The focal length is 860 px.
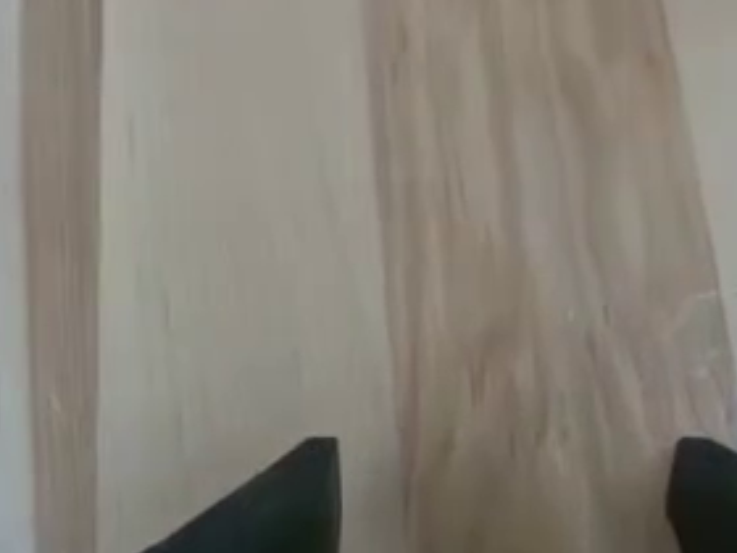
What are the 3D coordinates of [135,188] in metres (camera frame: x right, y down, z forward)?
(-0.035, -0.013, 0.131)

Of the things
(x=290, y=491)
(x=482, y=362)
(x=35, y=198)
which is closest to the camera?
(x=290, y=491)

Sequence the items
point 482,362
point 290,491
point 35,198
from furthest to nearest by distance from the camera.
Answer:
point 35,198
point 482,362
point 290,491

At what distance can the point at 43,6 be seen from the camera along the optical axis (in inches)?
5.67

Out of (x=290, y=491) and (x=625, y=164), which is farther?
(x=625, y=164)

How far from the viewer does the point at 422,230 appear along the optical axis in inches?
4.74

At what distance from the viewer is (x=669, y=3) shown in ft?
0.406

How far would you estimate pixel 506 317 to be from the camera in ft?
0.376

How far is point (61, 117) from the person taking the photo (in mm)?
137

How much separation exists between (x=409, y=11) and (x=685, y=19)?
41mm

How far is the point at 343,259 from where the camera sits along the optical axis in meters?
0.121

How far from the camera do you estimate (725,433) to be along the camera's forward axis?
0.105 m

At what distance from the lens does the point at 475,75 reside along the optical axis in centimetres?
12.6

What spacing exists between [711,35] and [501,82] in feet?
0.101

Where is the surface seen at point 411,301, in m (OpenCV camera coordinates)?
(0.006, 0.004, 0.118)

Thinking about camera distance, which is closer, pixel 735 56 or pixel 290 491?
pixel 290 491

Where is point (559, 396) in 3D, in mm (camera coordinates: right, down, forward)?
(25, 16, 110)

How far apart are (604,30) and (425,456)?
2.64 inches

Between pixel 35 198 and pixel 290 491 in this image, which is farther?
pixel 35 198

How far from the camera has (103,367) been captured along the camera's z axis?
12.3 cm

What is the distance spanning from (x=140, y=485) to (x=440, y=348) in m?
0.045

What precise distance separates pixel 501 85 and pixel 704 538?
2.69 inches
